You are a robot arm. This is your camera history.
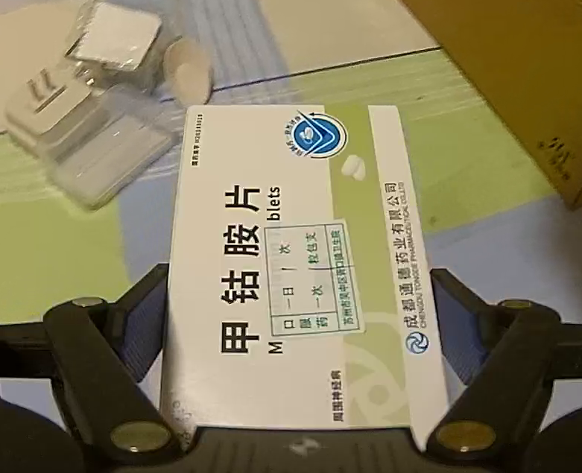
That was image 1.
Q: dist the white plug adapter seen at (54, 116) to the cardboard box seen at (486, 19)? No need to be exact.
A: approximately 316 mm
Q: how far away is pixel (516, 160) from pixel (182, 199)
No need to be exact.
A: approximately 294 mm
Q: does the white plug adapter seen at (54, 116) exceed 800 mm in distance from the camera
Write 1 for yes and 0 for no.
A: 0
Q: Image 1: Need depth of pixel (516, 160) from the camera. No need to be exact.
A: approximately 372 mm
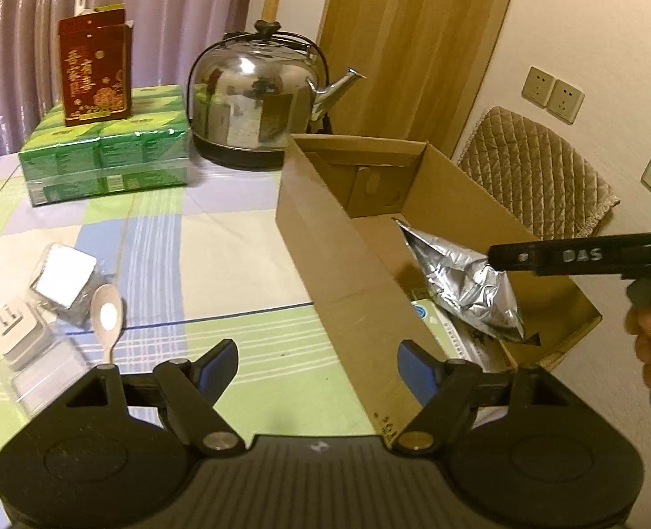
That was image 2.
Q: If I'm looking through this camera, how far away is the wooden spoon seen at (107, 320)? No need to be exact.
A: approximately 274 mm
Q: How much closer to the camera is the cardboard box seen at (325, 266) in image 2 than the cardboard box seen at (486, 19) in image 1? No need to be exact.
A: 57 mm
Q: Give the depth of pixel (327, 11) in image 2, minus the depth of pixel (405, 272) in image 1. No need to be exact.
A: 370 mm
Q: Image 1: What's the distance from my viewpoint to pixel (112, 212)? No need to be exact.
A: approximately 341 mm
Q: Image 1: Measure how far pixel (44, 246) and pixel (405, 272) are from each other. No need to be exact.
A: approximately 257 mm
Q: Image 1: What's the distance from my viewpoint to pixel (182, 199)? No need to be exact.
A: approximately 152 mm
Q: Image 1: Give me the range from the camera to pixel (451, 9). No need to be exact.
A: approximately 406 mm
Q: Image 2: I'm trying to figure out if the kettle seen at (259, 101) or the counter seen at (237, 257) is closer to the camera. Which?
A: the counter
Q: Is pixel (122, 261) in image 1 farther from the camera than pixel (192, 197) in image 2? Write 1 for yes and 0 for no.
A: 0
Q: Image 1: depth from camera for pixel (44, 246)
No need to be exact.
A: approximately 325 mm
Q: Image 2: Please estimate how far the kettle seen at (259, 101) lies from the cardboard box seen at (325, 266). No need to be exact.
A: approximately 325 mm
